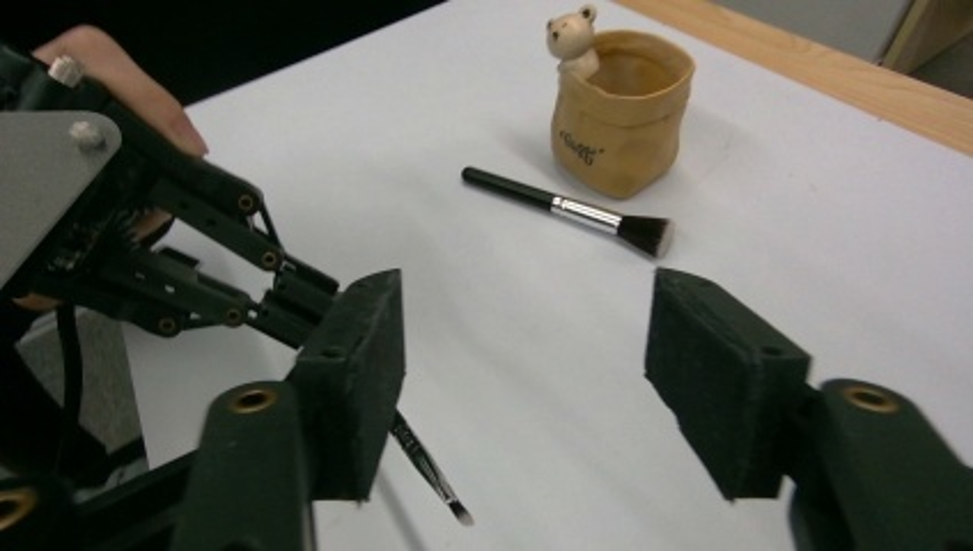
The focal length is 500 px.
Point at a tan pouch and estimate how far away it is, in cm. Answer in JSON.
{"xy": [620, 109], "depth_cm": 27.4}
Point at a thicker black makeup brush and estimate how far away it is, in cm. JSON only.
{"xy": [643, 233], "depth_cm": 29.1}
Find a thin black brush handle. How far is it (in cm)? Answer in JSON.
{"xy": [531, 196], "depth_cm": 33.0}
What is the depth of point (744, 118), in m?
0.36
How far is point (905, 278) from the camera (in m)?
0.27
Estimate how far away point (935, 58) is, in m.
1.36
